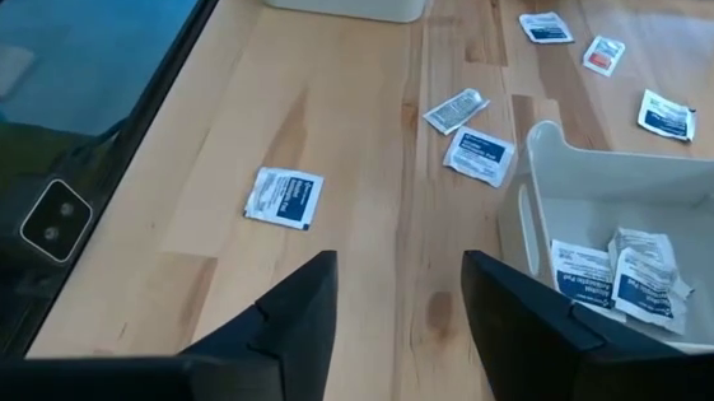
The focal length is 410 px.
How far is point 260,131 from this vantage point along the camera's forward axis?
1.160 ft

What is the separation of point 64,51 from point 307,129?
1.721 m

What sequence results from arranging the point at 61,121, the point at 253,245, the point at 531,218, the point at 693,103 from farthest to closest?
the point at 61,121 > the point at 693,103 > the point at 253,245 > the point at 531,218

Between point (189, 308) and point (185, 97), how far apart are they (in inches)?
7.78

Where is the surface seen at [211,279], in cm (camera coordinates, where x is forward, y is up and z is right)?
(28.2, -5.3, -9.8)

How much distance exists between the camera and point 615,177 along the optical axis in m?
0.295

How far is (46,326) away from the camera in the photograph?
0.859 feet

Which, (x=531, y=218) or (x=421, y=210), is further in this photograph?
(x=421, y=210)

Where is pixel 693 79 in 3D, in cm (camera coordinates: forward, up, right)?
(41.0, 12.4, 34.5)

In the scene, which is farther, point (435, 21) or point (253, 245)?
point (435, 21)

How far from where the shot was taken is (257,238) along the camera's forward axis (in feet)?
0.981

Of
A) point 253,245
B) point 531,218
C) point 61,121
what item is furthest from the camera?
point 61,121

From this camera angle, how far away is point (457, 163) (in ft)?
1.118

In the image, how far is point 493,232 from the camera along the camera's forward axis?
1.009 ft

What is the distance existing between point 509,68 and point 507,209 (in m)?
0.189

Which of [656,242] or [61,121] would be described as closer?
[656,242]

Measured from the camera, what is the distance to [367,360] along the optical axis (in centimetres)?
25.6

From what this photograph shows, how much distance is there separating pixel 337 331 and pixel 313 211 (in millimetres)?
91

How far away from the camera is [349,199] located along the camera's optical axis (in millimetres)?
320

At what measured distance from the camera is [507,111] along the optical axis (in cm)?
37.7

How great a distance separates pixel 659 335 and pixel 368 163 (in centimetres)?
23.4

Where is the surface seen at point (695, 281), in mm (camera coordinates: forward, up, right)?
(287, -58, 242)

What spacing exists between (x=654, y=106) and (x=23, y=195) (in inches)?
20.14
